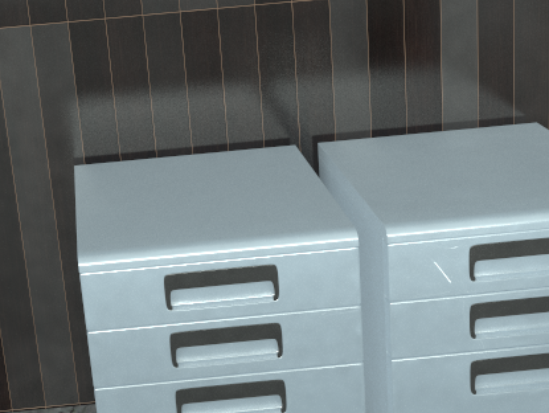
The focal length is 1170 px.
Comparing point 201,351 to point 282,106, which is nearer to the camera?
point 201,351

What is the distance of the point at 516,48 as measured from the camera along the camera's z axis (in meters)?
2.53

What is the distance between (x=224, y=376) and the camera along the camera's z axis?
2.05m

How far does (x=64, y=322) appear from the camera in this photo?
2.59 meters

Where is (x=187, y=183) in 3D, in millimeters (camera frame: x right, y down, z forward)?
(-169, -45, 2270)

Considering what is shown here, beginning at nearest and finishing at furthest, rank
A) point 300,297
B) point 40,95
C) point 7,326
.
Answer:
point 300,297 < point 40,95 < point 7,326

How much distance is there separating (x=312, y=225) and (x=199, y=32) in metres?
0.59

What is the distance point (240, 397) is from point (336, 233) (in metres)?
0.34

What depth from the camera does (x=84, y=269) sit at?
192 centimetres

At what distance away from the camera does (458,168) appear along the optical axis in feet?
7.48

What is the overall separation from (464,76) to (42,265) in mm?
988

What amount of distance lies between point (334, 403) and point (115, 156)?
72 centimetres

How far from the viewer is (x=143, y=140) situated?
2.46 m

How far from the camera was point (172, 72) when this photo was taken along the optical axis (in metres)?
2.42

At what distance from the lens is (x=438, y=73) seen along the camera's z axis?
8.26 feet

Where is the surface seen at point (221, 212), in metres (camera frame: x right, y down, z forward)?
(-0.09, 0.01, 2.10)

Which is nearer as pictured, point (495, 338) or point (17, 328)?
point (495, 338)

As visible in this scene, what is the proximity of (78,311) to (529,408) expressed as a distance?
0.98m

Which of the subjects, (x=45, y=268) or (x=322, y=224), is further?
(x=45, y=268)

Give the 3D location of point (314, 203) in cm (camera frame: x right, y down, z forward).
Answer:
(7, -1, 213)

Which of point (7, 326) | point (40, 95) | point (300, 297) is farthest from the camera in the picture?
point (7, 326)

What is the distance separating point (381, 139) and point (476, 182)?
34cm

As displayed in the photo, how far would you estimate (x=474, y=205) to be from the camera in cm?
208
